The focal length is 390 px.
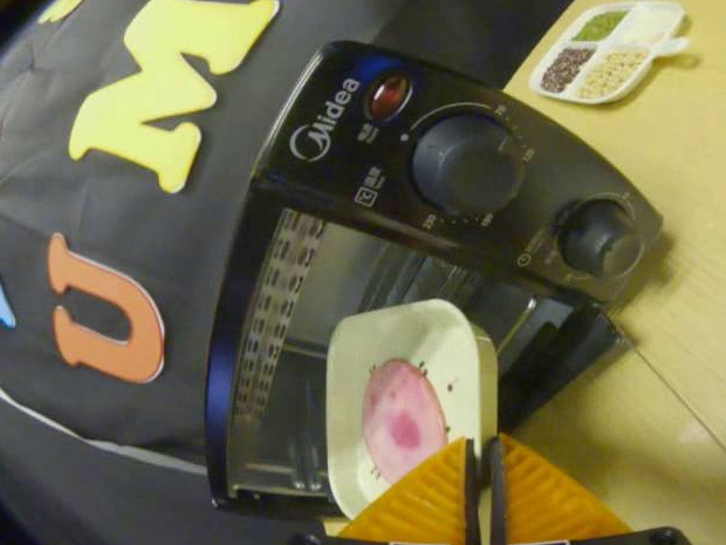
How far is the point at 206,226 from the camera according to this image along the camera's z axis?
1.977ft

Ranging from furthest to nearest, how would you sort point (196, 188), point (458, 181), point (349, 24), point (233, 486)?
1. point (196, 188)
2. point (349, 24)
3. point (233, 486)
4. point (458, 181)

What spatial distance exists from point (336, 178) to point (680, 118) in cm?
24.3

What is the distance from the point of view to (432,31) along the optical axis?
1.571 ft

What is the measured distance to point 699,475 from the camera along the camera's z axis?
106mm

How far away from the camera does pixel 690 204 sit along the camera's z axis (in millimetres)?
159

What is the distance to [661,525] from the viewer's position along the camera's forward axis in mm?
110

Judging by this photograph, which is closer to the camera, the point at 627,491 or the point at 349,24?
the point at 627,491

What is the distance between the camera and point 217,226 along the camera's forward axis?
1.984ft

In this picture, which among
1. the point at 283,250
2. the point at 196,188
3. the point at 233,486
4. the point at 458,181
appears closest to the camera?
the point at 458,181

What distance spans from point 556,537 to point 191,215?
65.6cm

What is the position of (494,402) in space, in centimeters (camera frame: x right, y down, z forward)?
(5.2, 6.1, 14.0)

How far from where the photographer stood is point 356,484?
23.1cm

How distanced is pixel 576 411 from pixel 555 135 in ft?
0.628

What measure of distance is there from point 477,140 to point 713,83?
22.4 cm

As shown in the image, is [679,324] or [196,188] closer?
[679,324]

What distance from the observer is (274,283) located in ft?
0.518

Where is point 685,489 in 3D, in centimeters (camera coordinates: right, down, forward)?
(15.7, 13.2, 10.9)

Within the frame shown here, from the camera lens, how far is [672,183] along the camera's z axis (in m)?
0.174

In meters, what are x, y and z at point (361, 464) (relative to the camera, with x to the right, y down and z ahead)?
(-0.010, 0.151, 0.236)

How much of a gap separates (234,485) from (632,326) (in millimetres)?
326

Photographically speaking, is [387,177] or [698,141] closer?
[387,177]

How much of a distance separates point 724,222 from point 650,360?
10.4 cm
